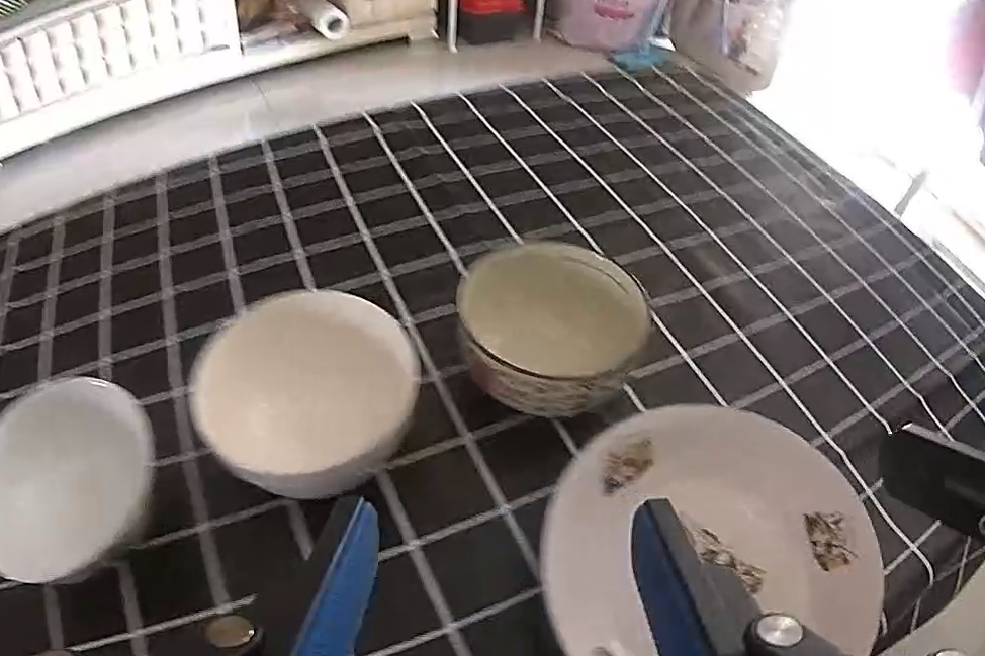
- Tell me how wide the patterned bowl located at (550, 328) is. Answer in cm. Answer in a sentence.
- The real width of the patterned bowl located at (550, 328) is roughly 10.5 centimeters.
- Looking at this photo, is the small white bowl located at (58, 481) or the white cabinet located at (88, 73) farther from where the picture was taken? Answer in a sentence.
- Of the two, the small white bowl located at (58, 481) and the white cabinet located at (88, 73), the farther is the white cabinet.
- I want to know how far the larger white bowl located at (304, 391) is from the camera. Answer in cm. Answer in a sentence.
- In camera coordinates, the larger white bowl located at (304, 391) has a depth of 32.3 centimeters.
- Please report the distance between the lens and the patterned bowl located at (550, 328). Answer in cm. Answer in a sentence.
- In camera coordinates, the patterned bowl located at (550, 328) has a depth of 34.2 centimeters.
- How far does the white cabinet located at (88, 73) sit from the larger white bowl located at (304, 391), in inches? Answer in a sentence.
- The vector from the larger white bowl located at (304, 391) to the white cabinet located at (88, 73) has a length of 57.8 inches.
